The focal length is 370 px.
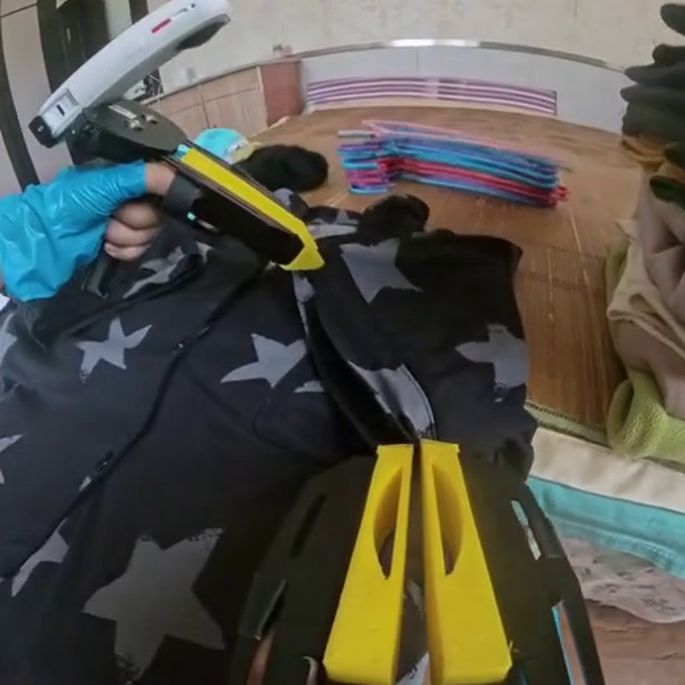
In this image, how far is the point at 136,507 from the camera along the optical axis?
198 mm

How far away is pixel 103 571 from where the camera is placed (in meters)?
0.160

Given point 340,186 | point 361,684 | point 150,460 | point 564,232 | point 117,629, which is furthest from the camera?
point 340,186

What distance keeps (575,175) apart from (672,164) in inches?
25.69

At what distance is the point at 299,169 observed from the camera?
612mm

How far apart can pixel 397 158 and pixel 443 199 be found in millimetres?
124

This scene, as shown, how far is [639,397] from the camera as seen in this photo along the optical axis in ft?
0.588

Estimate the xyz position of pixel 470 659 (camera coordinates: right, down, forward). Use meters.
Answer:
(0.020, 0.053, 0.044)

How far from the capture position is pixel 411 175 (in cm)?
61.6

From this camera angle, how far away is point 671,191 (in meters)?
0.168

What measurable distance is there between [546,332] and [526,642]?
286 millimetres

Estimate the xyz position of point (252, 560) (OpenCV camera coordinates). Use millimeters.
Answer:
(-47, 99, 153)

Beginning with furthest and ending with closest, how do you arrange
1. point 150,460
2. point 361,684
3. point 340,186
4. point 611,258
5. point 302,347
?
point 340,186, point 611,258, point 302,347, point 150,460, point 361,684

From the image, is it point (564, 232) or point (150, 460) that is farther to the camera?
point (564, 232)

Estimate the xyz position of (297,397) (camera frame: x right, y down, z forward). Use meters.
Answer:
(-0.030, 0.034, 0.237)

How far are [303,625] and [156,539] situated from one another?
157mm

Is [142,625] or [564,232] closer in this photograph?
[142,625]

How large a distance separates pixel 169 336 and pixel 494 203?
47.7 cm

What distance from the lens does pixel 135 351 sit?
0.309 m

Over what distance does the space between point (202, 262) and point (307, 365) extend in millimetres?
228

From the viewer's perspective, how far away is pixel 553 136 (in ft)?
3.651

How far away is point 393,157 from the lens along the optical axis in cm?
59.9

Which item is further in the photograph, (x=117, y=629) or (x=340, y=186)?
(x=340, y=186)
